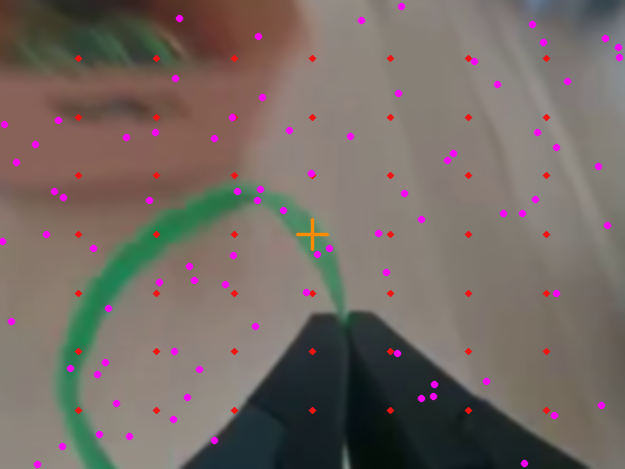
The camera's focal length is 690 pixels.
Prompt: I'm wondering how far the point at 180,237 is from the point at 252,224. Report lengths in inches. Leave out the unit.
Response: 1.3

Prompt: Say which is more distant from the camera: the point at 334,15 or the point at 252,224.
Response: point at 334,15

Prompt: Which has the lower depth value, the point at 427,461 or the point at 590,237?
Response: point at 427,461

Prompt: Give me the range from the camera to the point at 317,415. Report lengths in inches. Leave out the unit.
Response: 2.9

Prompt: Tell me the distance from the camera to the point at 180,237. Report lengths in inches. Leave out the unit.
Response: 11.4

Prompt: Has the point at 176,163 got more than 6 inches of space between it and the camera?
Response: Yes.

